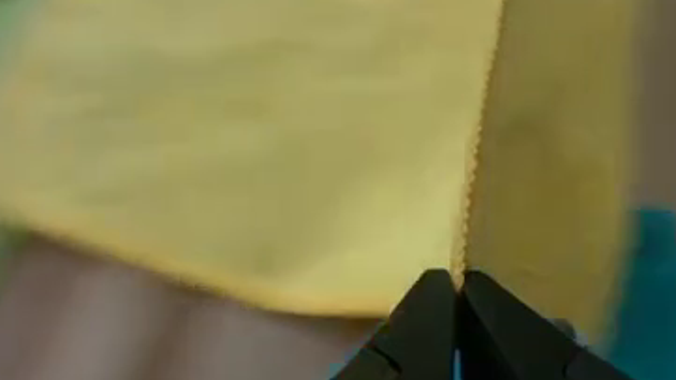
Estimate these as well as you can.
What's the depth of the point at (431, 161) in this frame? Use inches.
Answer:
~8.4 inches
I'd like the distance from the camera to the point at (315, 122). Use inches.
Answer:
~8.8 inches
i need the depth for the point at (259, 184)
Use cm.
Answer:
~21.8 centimeters
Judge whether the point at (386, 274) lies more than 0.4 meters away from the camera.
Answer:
no
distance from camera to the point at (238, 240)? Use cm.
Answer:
~21.2 centimeters
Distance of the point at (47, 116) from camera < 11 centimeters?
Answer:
no
